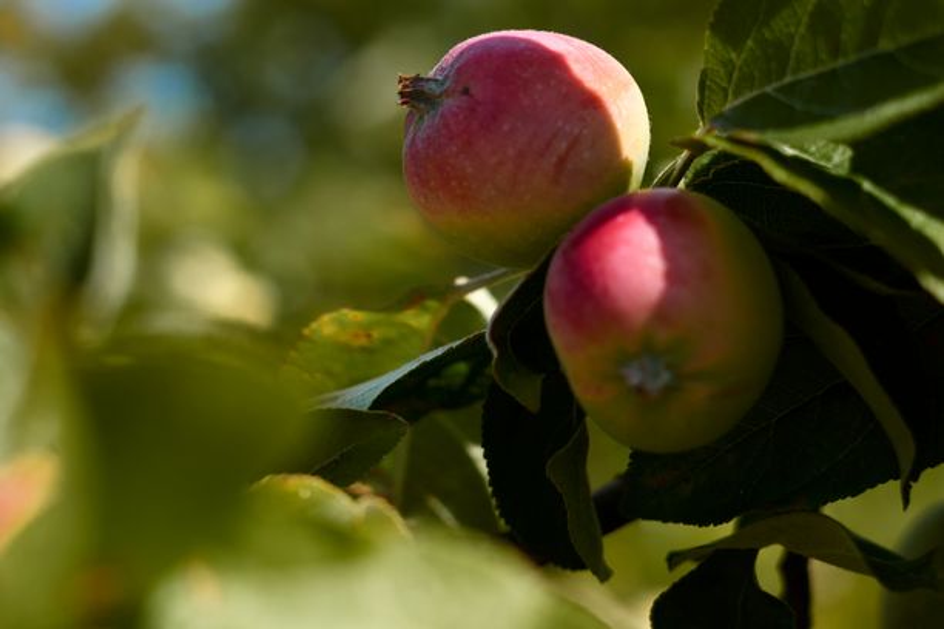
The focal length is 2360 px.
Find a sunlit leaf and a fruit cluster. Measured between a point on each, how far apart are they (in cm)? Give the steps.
Sunlit leaf: at (850, 367), depth ≈ 52.4 cm
Fruit cluster: at (606, 235), depth ≈ 52.1 cm
Gap in the image plane ≈ 6.2 cm
Depth gap = 52.4 - 52.1 = 0.3 cm
Distance = √(gap in the image plane² + depth gap²) = √(6.2² + 0.3²) = 6.2 cm
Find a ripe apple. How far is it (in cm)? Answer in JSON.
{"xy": [665, 318], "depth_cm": 50.6}
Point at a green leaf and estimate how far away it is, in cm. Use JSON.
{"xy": [826, 549], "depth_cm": 58.4}
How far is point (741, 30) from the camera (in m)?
0.567
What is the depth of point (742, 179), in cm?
57.0
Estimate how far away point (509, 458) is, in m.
0.615
